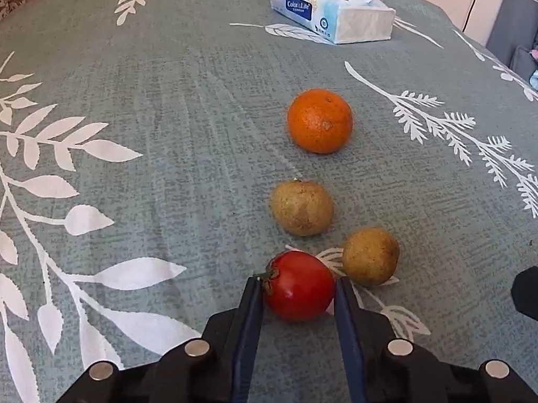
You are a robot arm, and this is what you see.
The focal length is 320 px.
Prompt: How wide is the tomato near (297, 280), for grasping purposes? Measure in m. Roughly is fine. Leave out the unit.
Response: 0.03

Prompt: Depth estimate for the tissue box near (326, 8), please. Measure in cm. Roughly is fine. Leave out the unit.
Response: 28

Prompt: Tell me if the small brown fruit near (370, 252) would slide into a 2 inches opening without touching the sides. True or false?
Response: True

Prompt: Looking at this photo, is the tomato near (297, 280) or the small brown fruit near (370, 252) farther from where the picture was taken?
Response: small brown fruit

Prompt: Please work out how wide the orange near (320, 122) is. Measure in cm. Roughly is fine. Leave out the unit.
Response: 4

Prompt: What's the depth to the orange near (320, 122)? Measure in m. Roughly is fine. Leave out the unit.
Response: 0.18

